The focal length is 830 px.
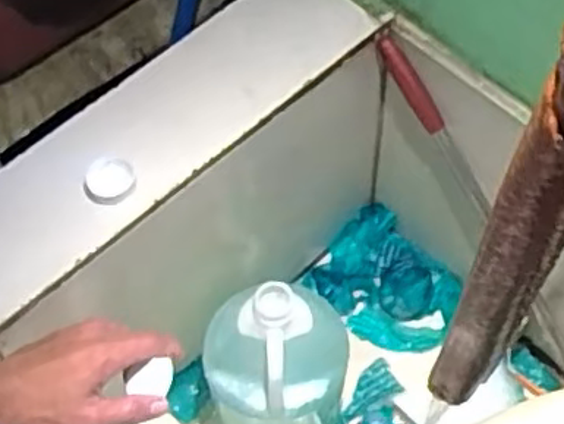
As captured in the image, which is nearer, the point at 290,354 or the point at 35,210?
the point at 35,210

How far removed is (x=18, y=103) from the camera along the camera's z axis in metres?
0.888

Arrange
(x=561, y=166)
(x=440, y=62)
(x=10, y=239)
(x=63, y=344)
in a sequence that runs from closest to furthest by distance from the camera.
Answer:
(x=561, y=166) < (x=63, y=344) < (x=10, y=239) < (x=440, y=62)

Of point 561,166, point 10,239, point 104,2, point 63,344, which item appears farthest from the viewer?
point 104,2

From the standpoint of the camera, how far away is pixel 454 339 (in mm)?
565

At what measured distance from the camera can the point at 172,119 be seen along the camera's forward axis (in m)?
0.777

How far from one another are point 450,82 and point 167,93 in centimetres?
27.2

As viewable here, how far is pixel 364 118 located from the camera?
3.038ft

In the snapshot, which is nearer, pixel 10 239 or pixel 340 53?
pixel 10 239

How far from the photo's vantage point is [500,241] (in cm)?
43.2

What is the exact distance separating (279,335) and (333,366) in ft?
0.307

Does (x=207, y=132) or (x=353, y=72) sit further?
(x=353, y=72)

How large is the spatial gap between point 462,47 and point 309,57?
156mm

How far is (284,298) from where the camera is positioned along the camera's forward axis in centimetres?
78.3

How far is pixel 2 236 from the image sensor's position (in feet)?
2.355

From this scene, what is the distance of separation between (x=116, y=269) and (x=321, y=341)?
21.8cm

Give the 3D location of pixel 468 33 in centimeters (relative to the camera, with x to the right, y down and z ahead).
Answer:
(18.4, -17.6, 81.9)

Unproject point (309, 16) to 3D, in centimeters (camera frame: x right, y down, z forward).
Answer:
(2.8, -19.0, 82.4)

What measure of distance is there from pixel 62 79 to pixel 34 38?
4.8 centimetres

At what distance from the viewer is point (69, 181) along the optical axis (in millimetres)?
739

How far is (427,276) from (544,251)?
2.130 ft

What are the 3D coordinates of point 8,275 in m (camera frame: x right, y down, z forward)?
(-0.224, 0.052, 0.697)

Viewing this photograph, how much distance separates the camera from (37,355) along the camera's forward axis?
0.630 meters
